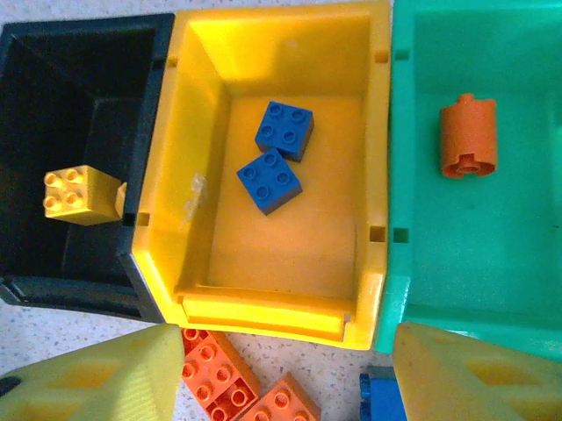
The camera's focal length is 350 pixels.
Along the tool axis, the small blue lego @ 285,127 sits beyond the tool tip by 16.4 cm.
Ignoring sideways offset, the yellow container @ 295,272 is ahead of the fingertips along the approach axis by 12.0 cm.
Measured in the wrist cam image, the small blue lego @ 285,127's vertical distance from the end effector's aim line is 2.2 cm up.
The left/right displacement of the yellow container @ 295,272 relative to the tool tip is 0.7 cm to the right.
